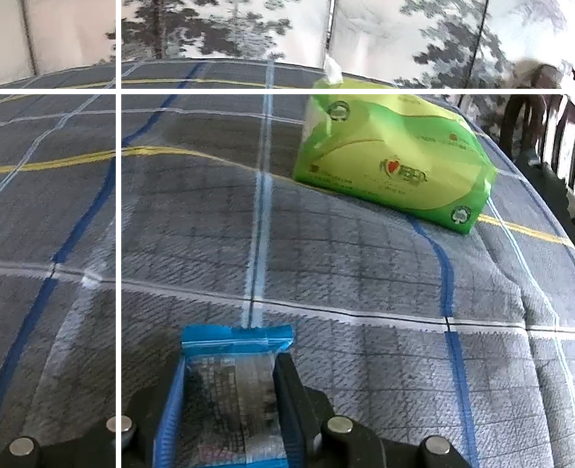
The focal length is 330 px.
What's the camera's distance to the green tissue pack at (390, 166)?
I'd say 196 mm.
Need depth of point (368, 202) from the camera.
It's roughly 217 mm from the lens.
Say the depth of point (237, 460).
87 mm from the camera.
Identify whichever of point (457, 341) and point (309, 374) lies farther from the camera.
Looks like point (457, 341).
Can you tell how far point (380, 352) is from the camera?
Depth: 139 mm.
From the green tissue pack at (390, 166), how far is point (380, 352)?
Best guess: 112 mm.
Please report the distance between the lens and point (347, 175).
Approximately 207 mm.
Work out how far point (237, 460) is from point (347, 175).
Just about 170 mm.
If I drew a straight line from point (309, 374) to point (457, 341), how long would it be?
About 84 mm.
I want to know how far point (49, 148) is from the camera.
It's roughly 232 mm from the lens.
